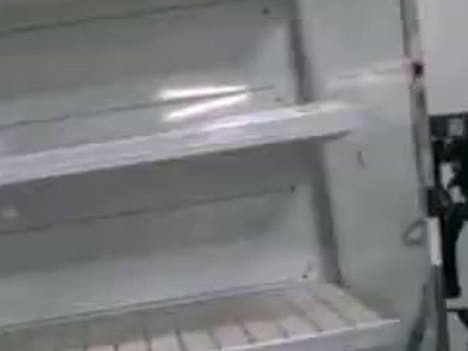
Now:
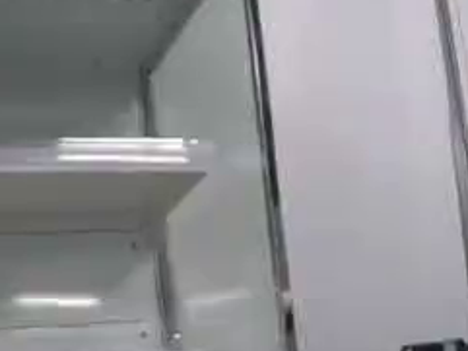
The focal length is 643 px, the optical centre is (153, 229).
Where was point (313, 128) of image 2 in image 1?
out of view
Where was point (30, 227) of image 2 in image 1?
[162, 5]
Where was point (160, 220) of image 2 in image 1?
out of view
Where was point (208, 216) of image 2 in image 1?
out of view
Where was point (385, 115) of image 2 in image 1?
out of view
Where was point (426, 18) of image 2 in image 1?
out of view
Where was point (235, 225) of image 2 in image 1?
out of view
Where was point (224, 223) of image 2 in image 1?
out of view
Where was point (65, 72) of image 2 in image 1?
out of view
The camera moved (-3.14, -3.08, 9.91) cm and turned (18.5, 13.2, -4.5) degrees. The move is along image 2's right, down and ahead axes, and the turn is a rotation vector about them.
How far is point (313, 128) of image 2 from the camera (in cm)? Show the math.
In image 1: out of view, so can't triangulate
Depth ≈ 181.5 cm
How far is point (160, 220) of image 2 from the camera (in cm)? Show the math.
In image 1: out of view, so can't triangulate
Depth ≈ 138.4 cm
